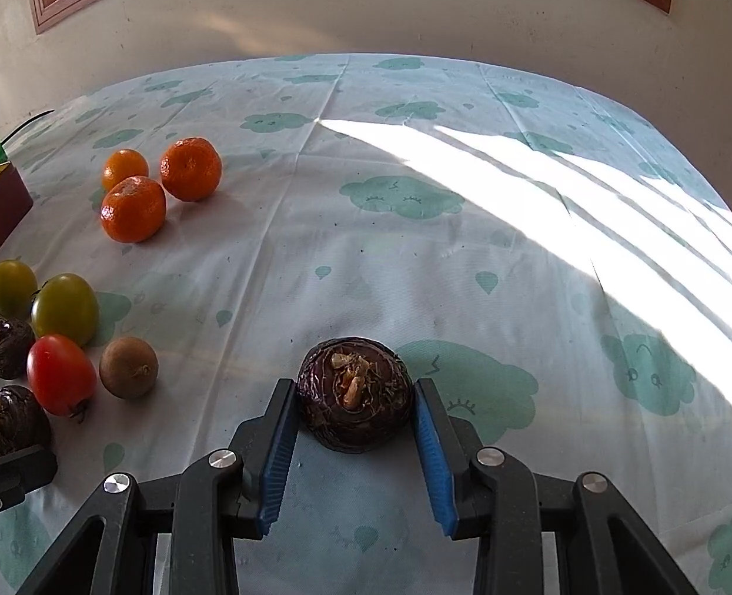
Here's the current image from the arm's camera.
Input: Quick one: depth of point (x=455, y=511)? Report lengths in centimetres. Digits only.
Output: 6.6
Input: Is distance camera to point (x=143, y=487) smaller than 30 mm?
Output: no
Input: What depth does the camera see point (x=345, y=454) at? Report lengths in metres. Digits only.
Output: 0.114
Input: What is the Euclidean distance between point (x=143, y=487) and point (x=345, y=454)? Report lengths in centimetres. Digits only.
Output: 6.7
